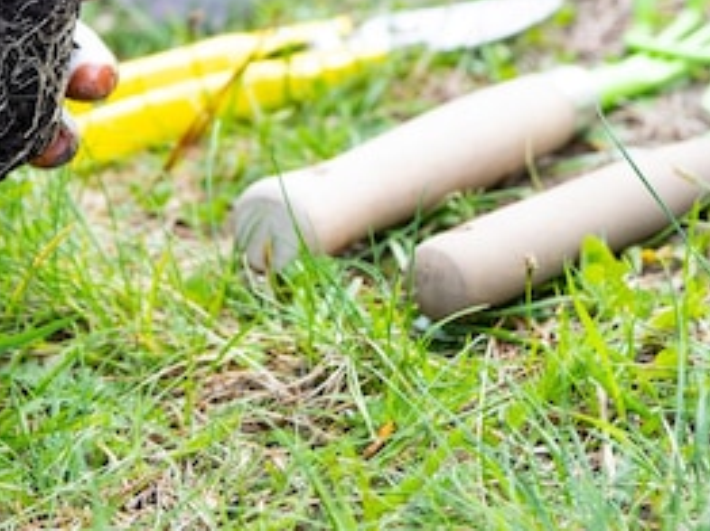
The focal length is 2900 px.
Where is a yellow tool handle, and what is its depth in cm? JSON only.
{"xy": [210, 101], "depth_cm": 98.0}
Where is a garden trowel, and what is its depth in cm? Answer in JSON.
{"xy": [678, 177], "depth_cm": 90.6}
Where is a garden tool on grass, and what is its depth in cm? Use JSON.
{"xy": [464, 142], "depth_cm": 92.2}
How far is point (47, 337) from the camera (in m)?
0.862
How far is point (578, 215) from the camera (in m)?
0.876
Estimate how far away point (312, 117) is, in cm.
100.1
